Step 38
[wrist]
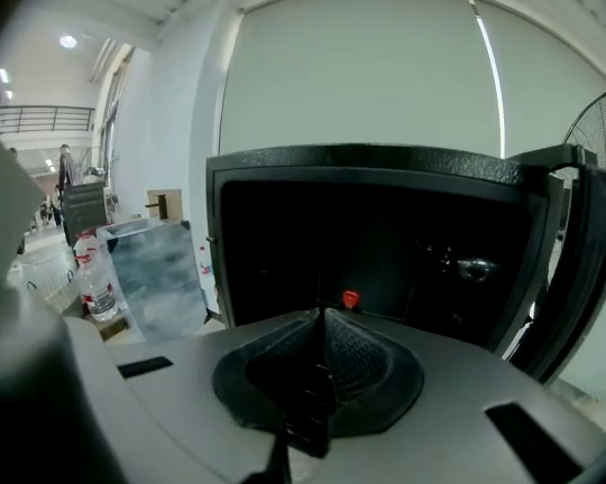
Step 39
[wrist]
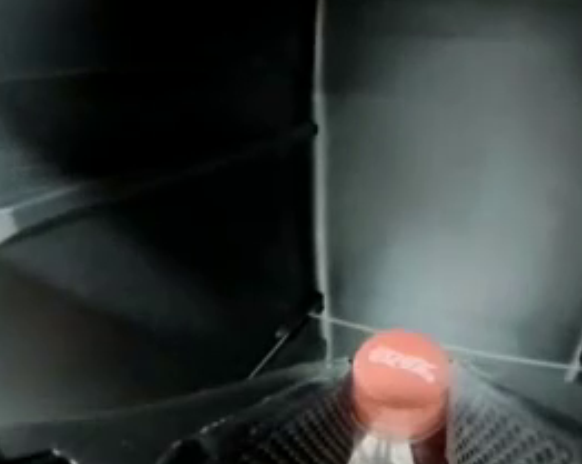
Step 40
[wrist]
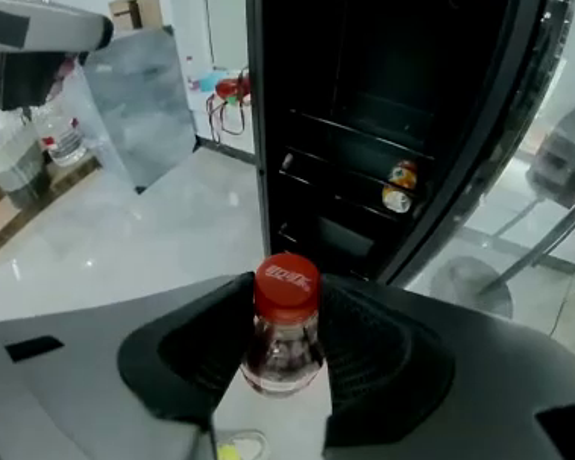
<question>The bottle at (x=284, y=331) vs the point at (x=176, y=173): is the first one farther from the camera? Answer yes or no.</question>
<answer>no</answer>
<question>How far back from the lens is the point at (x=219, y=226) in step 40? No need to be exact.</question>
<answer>approximately 110 cm</answer>
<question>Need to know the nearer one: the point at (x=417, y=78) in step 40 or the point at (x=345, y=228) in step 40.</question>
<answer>the point at (x=417, y=78) in step 40</answer>
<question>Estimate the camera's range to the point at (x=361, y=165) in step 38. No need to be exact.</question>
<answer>approximately 12 cm</answer>
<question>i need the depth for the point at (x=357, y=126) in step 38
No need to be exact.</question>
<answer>approximately 73 cm</answer>
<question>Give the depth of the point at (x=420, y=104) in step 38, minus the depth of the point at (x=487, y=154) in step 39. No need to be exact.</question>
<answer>30 cm</answer>
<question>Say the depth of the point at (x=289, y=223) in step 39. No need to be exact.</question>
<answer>approximately 36 cm</answer>
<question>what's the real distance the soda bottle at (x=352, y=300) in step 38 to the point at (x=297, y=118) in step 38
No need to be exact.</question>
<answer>approximately 98 cm</answer>
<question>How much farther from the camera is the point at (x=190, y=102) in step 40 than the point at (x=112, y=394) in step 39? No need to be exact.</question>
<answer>97 cm</answer>
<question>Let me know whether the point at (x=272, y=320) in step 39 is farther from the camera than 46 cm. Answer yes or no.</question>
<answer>no</answer>
